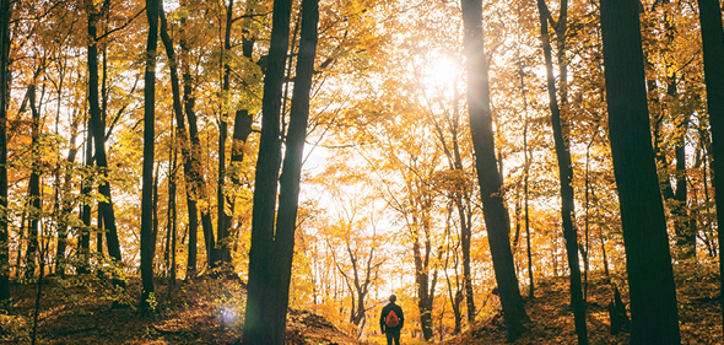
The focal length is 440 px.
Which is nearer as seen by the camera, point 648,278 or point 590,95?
point 648,278

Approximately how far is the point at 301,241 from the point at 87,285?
17862 millimetres

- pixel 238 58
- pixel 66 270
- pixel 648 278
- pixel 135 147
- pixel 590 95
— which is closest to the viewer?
pixel 648 278

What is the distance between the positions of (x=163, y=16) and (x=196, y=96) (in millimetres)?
2266

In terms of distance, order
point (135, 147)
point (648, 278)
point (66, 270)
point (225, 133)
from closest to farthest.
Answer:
point (648, 278) < point (66, 270) < point (225, 133) < point (135, 147)

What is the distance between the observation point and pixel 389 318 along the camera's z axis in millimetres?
10592

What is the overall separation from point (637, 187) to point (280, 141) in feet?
19.3

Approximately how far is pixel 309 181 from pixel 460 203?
7.05 meters

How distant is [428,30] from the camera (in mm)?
14915

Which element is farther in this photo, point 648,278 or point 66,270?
point 66,270

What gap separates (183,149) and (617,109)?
10.3 metres

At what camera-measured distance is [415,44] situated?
1544cm

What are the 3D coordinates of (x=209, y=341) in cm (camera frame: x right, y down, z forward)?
(-344, 384, 1028)

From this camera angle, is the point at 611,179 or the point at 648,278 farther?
the point at 611,179

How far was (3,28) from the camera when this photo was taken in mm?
7924

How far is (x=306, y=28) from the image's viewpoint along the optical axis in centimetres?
837

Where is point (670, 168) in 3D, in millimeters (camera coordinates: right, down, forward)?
(6846, -81, 9296)

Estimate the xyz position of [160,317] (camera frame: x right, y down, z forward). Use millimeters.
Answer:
(-4881, 3517, 11073)

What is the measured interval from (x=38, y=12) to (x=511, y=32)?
12.5 metres

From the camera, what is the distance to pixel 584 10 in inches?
481

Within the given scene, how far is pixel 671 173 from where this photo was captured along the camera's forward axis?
9192mm

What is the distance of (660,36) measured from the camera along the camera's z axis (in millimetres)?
7605

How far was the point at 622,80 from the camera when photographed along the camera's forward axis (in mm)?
4910
